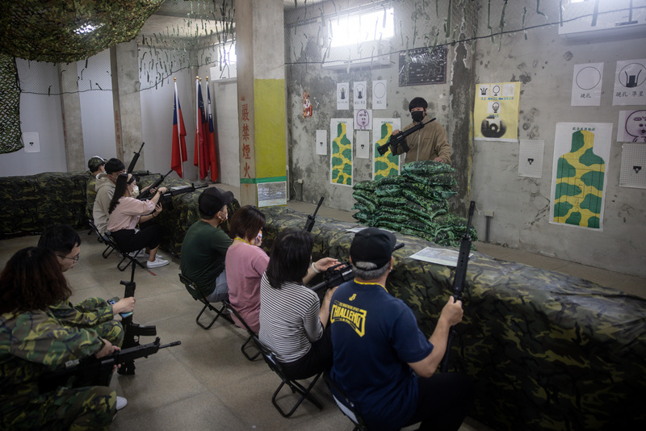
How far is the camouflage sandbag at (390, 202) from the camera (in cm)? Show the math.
Edge pixels: (377, 201), (406, 201)
True size ≈ 26.1 cm
Size in the image = 406 - 377 = 29 px
Focal length ≈ 470 px
Distance = focal length × true size / size in the image = 470 × 26.1 / 29 = 423.0 cm
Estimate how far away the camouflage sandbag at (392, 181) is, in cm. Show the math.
Edge pixels: (377, 182), (404, 179)
True size ≈ 26.2 cm
Size in the image = √((404 - 377)² + (182 - 179)²) = 27 px
Distance = focal length × true size / size in the image = 470 × 26.2 / 27 = 456.1 cm
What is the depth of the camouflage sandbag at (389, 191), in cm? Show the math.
Edge pixels: (375, 190), (401, 190)
True size ≈ 24.5 cm
Size in the image = 401 - 375 = 26 px
Distance = focal length × true size / size in the image = 470 × 24.5 / 26 = 442.9 cm
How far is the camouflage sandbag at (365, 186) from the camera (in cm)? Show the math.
Edge pixels: (354, 184), (376, 186)
True size ≈ 22.1 cm
Size in the image = √((376 - 354)² + (186 - 184)²) = 22 px
Distance = focal length × true size / size in the image = 470 × 22.1 / 22 = 472.1 cm
